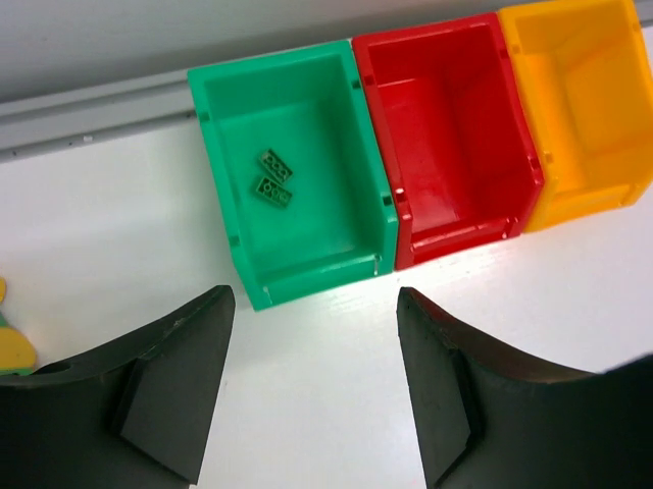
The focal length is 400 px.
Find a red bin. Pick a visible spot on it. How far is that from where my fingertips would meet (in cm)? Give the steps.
Where the fingertips would meet: pixel (313, 293), depth ≈ 14.9 cm
Red bin: pixel (461, 162), depth ≈ 37.7 cm
Ahead = object depth - fingertip depth = 37.7 - 14.9 = 22.8 cm
Right of the fingertips ≈ 13.1 cm
Down from the fingertips ≈ -9.9 cm
Straight-line distance = √(ahead² + right² + down²) = √(22.8² + 13.1² + (-9.9)²) = 28.1 cm
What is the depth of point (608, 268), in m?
0.392
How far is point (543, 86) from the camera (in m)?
0.390
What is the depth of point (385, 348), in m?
0.361
